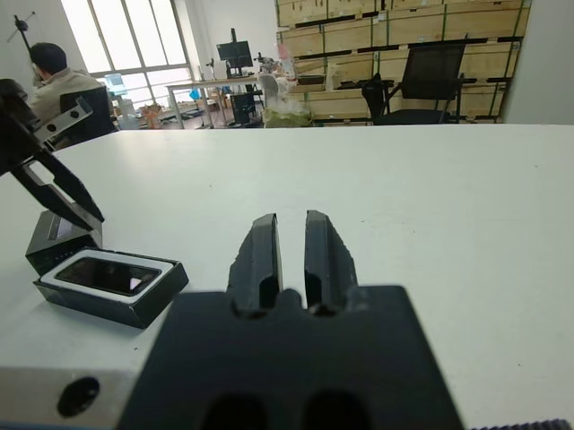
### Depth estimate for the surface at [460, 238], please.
Approximately 0.23 m.

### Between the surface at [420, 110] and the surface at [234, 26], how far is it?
Around 3.11 m.

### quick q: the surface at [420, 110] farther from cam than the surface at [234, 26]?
No.

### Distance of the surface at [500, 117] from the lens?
Roughly 2.25 m from the viewpoint.

